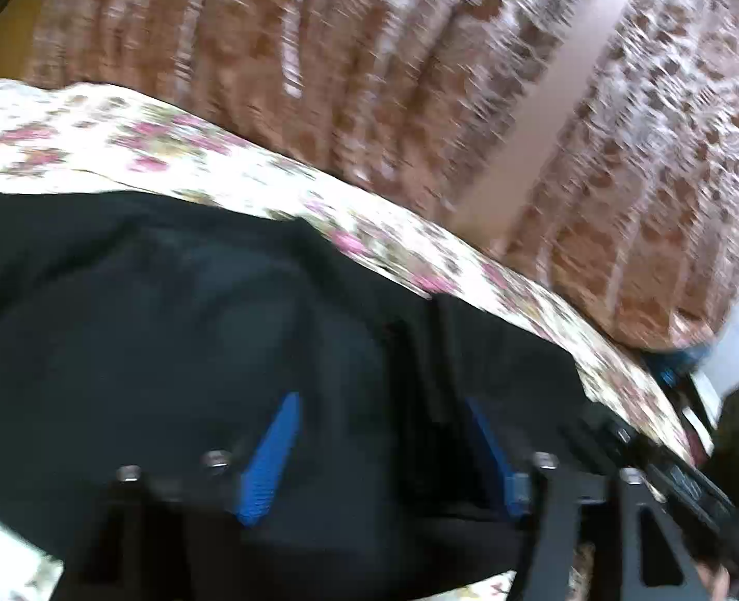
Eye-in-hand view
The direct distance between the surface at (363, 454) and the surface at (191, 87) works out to 0.616 m.
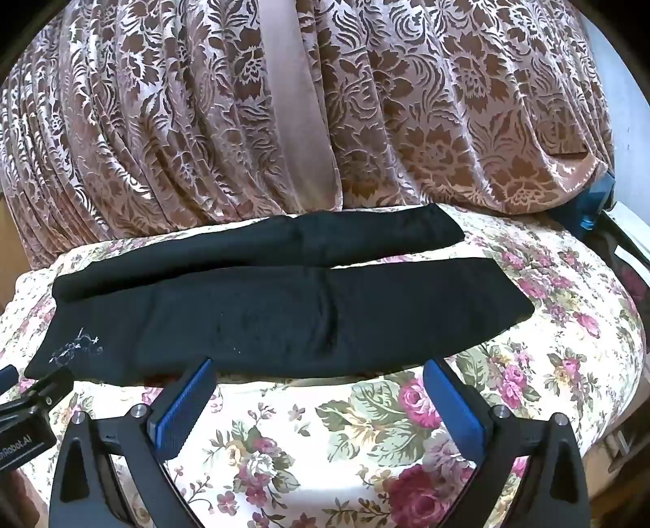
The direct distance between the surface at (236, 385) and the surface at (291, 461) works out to 0.091 m.
